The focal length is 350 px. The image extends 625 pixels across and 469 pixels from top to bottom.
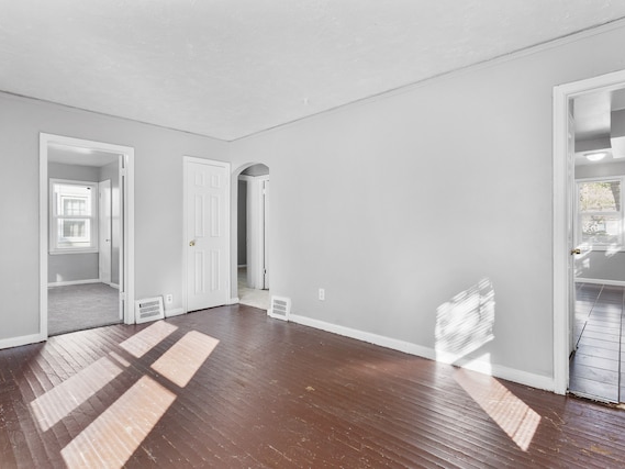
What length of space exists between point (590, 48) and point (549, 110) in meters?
0.44

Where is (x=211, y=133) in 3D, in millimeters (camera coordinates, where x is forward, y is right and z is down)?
(4960, -1444, -1445)

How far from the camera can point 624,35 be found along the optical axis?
230cm

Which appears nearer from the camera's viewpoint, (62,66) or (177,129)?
(62,66)

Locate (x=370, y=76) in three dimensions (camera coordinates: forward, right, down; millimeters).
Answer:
(3112, 524, -1421)

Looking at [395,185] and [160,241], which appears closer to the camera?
[395,185]

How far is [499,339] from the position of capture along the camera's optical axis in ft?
9.28

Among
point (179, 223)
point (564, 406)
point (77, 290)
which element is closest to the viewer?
point (564, 406)

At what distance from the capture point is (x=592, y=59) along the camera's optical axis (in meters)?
2.42

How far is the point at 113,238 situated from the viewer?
7238 millimetres

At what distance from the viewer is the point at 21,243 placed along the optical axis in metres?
3.60

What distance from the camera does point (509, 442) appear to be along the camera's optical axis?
1.96m

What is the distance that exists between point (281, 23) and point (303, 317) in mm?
3233

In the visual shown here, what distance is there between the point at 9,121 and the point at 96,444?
333 cm

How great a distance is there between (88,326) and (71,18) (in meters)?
3.44

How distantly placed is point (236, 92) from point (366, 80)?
129cm

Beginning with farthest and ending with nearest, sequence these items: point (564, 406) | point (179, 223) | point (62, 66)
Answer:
1. point (179, 223)
2. point (62, 66)
3. point (564, 406)

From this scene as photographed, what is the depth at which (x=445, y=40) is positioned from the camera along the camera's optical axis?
2518 millimetres

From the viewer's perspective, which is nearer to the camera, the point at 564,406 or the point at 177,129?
the point at 564,406

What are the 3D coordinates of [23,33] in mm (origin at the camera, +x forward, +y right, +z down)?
(2392, -1990, -1385)

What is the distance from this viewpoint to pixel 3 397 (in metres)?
2.51

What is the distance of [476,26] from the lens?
236cm

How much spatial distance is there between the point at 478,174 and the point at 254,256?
4.76m
